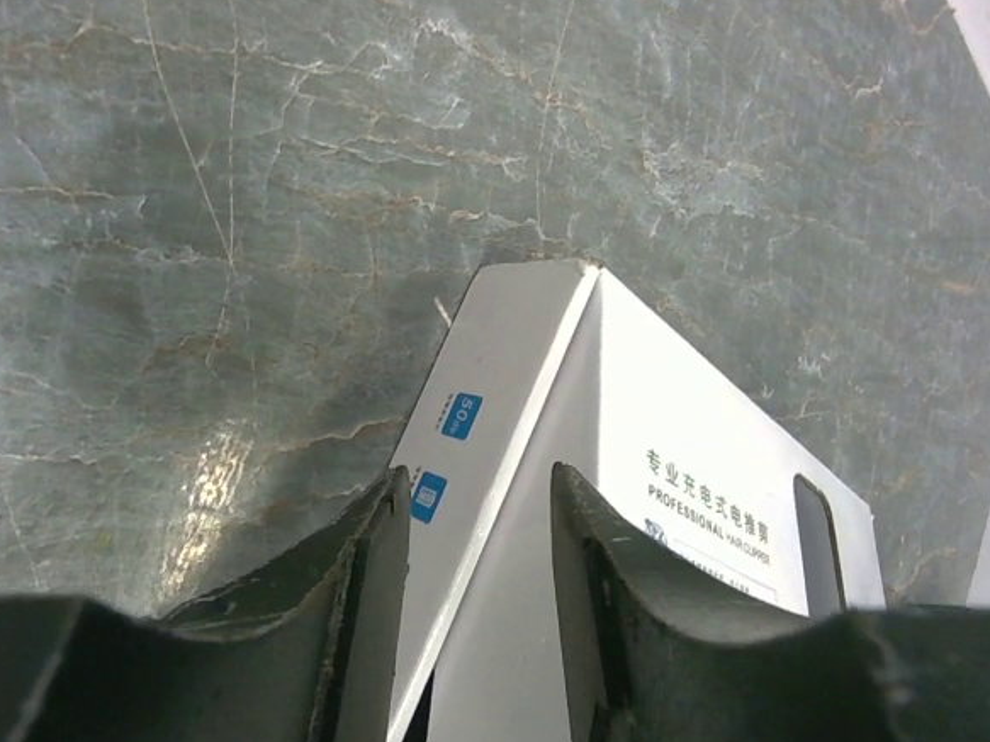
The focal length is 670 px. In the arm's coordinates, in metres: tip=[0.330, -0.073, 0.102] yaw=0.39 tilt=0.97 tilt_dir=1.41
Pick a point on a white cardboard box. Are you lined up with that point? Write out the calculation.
White cardboard box: pixel (557, 371)
Where the gripper would land if it went straight down: (311, 432)
Offset right in the image: about 0.054 m
Offset up in the image: about 0.022 m
Image right, in the arm's axes = (cos(yaw), sin(yaw)) = (cos(0.39), sin(0.39)) = (0.925, 0.380)
Image up, in the arm's axes = (-sin(yaw), cos(yaw)) = (-0.380, 0.925)
Move = offset right * image right + offset up * image up = 0.054 * (0.925, 0.380) + 0.022 * (-0.380, 0.925) = (0.042, 0.041) m
New position = tip + move = (0.330, -0.073) + (0.042, 0.041) = (0.372, -0.032) m
Length of the move = sqrt(0.042^2 + 0.041^2) = 0.059 m
Lined up (within 0.02 m)? 0.059 >= 0.02, so no
